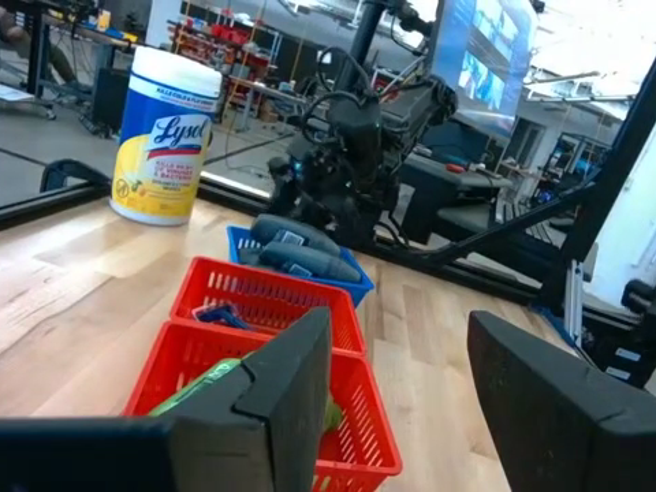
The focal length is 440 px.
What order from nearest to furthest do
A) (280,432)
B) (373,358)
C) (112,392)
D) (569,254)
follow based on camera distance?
1. (280,432)
2. (112,392)
3. (373,358)
4. (569,254)

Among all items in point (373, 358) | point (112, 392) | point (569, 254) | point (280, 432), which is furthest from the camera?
point (569, 254)

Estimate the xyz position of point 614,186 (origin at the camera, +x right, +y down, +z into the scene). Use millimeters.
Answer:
(524, -109, 769)

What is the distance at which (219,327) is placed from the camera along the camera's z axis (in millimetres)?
352

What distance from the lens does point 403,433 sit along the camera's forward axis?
1.377 feet

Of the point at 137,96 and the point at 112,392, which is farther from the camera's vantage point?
the point at 137,96

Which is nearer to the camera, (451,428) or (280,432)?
(280,432)

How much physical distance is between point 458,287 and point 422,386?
386 mm

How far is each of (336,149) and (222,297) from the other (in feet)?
0.92

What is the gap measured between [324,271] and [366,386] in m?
0.23

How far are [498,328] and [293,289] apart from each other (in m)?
0.37

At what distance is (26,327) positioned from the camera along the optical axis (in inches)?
16.44

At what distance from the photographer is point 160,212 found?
66.2 centimetres

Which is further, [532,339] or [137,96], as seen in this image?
[137,96]

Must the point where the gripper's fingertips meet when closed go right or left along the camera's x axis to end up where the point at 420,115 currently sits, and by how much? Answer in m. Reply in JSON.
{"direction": "right", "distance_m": 0.138}

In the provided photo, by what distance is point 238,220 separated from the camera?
80.6 cm

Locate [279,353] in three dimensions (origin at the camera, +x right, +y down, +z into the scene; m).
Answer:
(-0.009, 0.019, 0.080)

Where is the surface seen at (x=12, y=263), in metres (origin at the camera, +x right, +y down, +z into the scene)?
(-0.340, 0.019, 0.502)

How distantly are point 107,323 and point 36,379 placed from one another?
97 mm

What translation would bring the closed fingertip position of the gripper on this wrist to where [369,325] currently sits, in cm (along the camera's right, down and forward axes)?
(3.8, 8.7, 48.2)

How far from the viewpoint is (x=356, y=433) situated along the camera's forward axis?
314 millimetres

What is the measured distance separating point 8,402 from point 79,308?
0.459 ft

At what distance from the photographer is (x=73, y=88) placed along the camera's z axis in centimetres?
419.7

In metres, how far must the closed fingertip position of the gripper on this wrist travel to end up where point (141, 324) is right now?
0.42

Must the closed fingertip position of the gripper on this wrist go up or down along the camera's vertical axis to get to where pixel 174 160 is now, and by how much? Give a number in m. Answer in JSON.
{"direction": "up", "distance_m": 0.136}

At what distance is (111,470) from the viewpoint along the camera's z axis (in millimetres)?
38

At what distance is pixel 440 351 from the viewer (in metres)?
0.58
